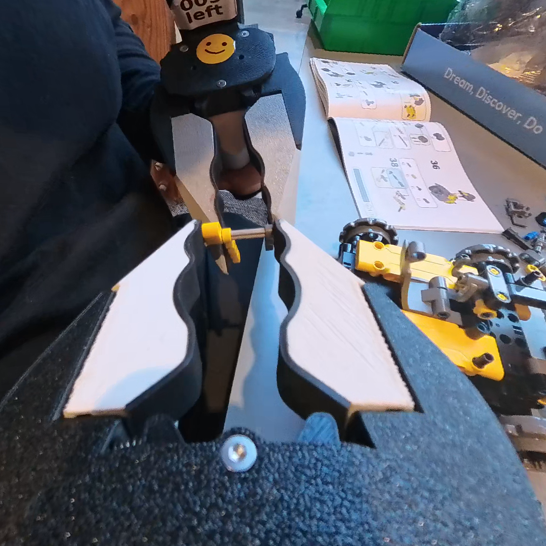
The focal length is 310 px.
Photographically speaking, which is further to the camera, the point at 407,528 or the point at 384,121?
the point at 384,121

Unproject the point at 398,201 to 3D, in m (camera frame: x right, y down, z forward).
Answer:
(0.114, -0.068, 0.299)

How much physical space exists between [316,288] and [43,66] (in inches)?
7.71

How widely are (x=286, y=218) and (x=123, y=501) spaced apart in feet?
0.443

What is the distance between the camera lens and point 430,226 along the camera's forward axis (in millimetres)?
284

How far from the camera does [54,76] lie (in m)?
0.164

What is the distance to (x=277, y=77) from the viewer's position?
0.183 m

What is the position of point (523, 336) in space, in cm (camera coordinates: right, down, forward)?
(13.8, 3.5, 19.2)

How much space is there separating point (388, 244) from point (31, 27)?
0.251 m

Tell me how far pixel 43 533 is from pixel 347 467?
0.148 ft

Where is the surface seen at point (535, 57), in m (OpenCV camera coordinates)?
(0.295, -0.248, 0.372)

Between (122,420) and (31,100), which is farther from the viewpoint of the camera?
(31,100)

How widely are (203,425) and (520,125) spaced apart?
1.480 ft

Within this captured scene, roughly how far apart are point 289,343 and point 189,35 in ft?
0.701

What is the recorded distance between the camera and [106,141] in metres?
0.228

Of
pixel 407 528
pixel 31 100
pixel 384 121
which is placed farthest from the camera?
pixel 384 121

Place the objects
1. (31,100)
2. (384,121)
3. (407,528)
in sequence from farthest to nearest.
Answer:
(384,121)
(31,100)
(407,528)

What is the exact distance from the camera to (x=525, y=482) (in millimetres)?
59

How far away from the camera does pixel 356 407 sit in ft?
0.219

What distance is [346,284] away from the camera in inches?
3.92

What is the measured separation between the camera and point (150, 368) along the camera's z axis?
0.225 ft

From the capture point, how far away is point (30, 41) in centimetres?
14.6
